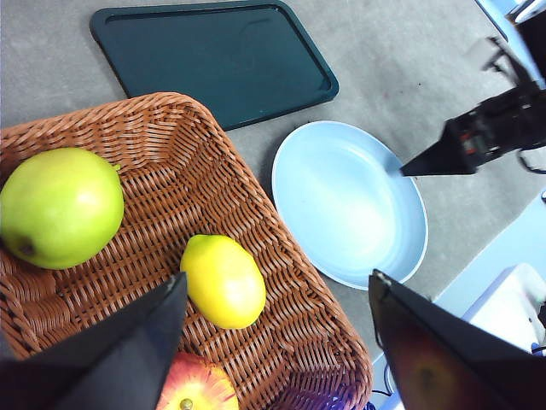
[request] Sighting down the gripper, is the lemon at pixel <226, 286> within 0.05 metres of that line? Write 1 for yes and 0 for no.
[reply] 0
